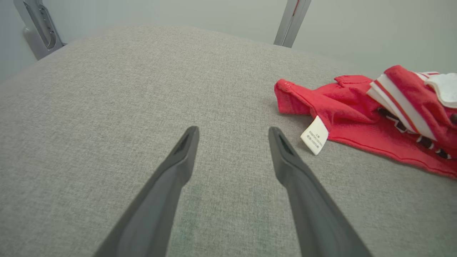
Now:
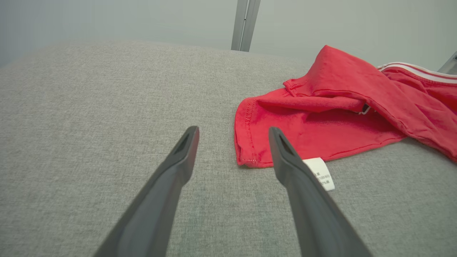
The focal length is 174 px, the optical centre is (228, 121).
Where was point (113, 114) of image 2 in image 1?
[186, 83]
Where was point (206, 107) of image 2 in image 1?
[265, 89]
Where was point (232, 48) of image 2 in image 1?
[275, 42]
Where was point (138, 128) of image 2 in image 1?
[208, 97]
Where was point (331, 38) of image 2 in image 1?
[380, 43]
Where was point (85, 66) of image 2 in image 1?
[157, 41]
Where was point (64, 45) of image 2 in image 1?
[134, 21]
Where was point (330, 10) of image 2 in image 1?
[384, 14]
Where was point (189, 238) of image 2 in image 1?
[256, 189]
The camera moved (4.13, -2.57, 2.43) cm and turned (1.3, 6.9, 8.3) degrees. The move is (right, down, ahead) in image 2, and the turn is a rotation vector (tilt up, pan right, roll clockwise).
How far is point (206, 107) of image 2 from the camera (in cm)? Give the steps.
Match in image 1: (265, 89)
Lens distortion: small
Corrected for the turn = (265, 89) rotated by (-1.3, -6.9, -8.3) degrees = (239, 90)
Shift in x = 239 − 206 = 33 px
Pixels from centre = 239 − 228 = 11 px
Depth = (focal length × move right − pixels from centre × move ahead) / shift = (174 × 4.13 − 11 × 2.43) / 33 = (718.62 − 26.73) / 33 = 691.89 / 33 = 21.0 cm
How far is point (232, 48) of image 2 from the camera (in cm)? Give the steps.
Match in image 1: (275, 42)
Lens distortion: small
Corrected for the turn = (275, 42) rotated by (-1.3, -6.9, -8.3) degrees = (242, 44)
Shift in x = 242 − 232 = 10 px
Pixels from centre = 242 − 228 = 14 px
Depth = (focal length × move right − pixels from centre × move ahead) / shift = (174 × 4.13 − 14 × 2.43) / 10 = (718.62 − 34.02) / 10 = 684.6 / 10 = 68.5 cm
